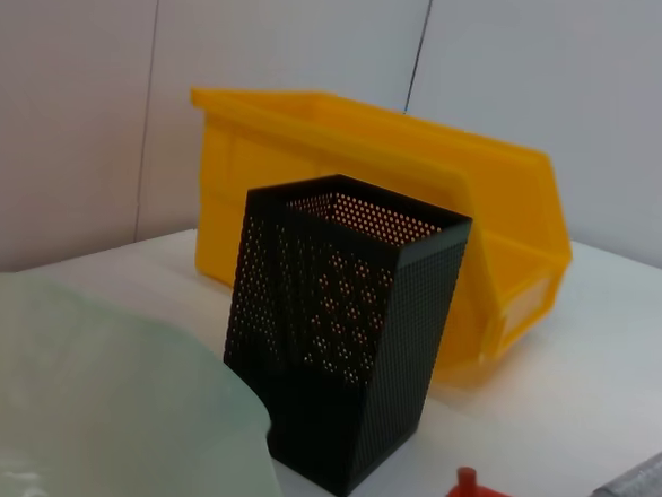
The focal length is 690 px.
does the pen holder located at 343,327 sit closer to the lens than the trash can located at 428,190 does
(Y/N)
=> Y
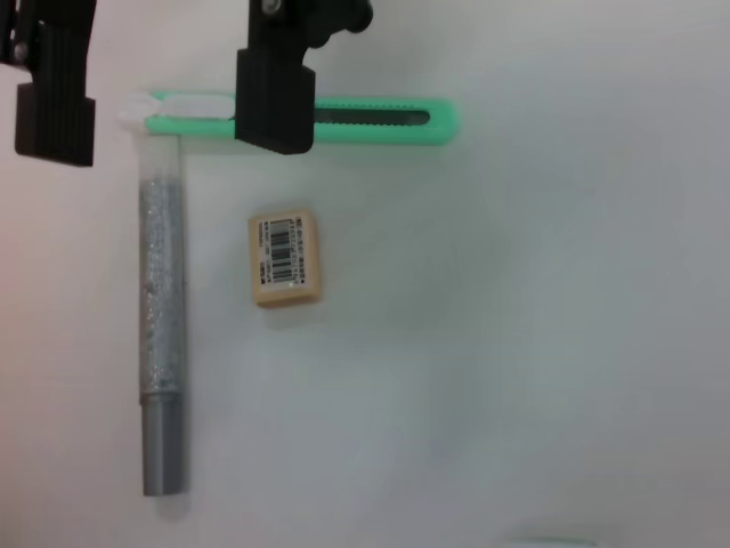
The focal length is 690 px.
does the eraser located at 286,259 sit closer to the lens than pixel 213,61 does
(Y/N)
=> Y
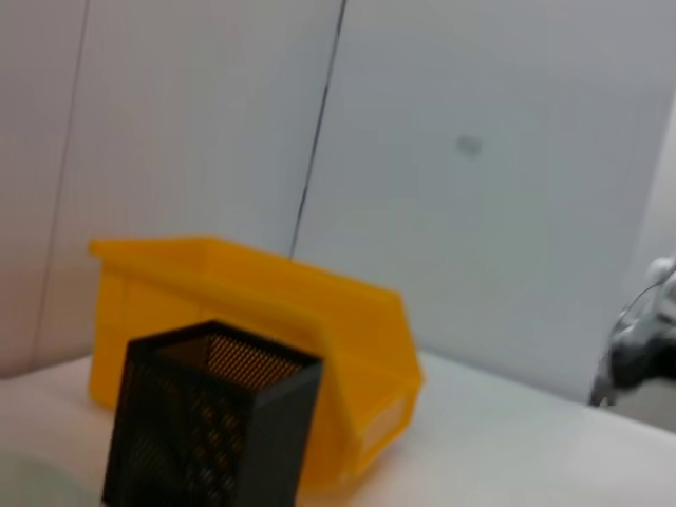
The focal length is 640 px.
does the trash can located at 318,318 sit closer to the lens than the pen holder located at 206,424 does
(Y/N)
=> N
